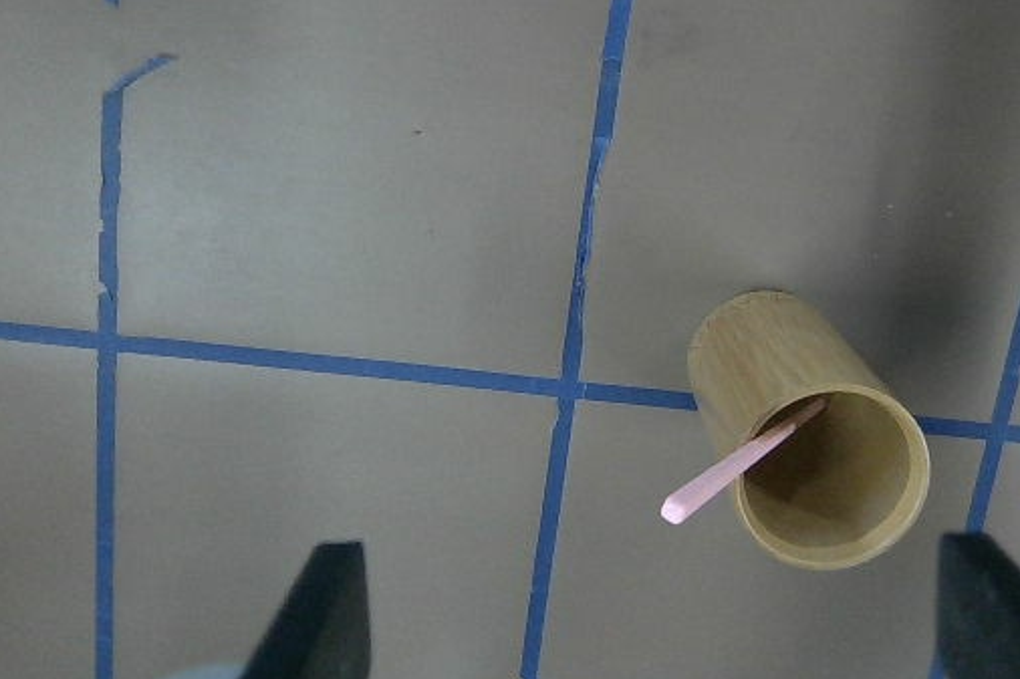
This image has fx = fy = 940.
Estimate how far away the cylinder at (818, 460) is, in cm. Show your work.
Actual size ≈ 14.0 cm
Edges: (700, 328), (892, 543)
Size in pixels = √((892 − 700)² + (543 − 328)²) = 288 px
Depth = focal length × actual size / size in pixels = 940 × 14.0 / 288 = 45.7 cm
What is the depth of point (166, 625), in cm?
53.1
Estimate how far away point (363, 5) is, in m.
0.459
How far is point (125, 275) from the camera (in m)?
0.486
